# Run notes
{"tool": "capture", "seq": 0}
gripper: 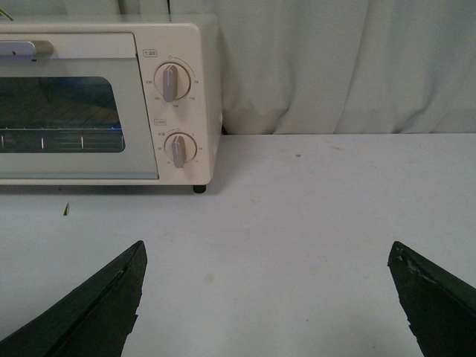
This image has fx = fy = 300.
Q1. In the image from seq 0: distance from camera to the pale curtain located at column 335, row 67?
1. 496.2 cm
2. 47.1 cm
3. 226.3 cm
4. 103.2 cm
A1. 2

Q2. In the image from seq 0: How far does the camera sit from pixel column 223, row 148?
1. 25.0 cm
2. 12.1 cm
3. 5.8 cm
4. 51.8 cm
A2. 4

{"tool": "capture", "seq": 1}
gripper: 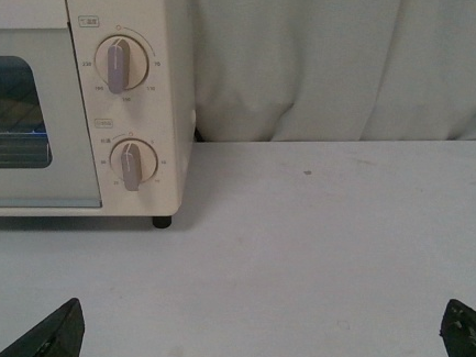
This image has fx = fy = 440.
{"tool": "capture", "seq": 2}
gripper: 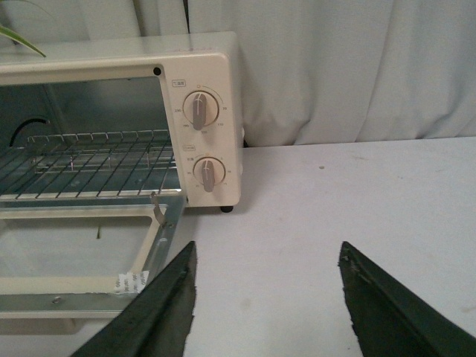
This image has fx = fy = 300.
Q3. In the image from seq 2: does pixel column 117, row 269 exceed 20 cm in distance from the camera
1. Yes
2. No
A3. 1

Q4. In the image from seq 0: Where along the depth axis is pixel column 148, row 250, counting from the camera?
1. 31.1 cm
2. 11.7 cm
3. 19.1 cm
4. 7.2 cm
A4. 1

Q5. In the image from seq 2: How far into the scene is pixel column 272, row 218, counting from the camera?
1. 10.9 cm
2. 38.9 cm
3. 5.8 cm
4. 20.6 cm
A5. 2

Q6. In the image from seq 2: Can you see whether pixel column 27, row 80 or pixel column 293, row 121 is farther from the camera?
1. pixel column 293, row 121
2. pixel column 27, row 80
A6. 1

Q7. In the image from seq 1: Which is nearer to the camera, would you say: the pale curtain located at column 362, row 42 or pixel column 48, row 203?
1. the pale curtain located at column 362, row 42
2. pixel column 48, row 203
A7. 2

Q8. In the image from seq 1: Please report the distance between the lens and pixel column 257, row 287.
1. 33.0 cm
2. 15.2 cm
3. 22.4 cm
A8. 1

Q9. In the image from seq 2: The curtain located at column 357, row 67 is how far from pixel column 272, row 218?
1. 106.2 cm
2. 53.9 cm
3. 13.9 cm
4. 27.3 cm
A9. 4

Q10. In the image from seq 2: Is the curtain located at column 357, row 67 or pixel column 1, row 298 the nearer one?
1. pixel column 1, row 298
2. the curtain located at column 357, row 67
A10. 1

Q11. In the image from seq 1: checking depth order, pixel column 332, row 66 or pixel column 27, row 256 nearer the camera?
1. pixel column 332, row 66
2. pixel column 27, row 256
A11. 2

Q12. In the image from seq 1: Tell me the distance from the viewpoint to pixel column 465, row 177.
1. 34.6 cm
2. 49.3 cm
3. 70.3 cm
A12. 2

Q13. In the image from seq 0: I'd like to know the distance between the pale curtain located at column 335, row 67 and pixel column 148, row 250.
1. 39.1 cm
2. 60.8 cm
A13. 1

